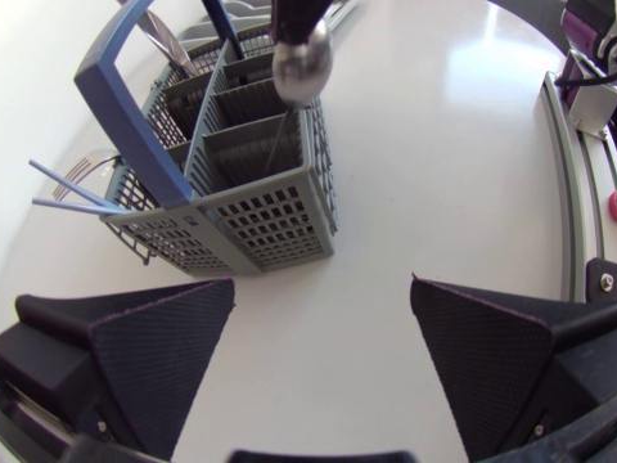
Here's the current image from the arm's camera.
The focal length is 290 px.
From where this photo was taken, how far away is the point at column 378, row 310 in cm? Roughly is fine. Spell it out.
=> Twenty-two centimetres.
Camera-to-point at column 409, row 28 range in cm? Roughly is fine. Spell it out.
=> Forty centimetres.
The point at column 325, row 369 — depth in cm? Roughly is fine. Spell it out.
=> Twenty centimetres.
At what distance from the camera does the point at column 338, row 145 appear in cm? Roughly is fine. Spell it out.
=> Thirty centimetres.
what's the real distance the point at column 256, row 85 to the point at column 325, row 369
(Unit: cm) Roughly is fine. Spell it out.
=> Twenty-two centimetres.
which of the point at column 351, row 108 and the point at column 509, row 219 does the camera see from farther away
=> The point at column 351, row 108.
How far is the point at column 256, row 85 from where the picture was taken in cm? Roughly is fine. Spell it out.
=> Twenty-one centimetres.
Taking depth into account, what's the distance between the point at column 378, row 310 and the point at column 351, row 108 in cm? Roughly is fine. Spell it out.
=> Twenty-three centimetres.
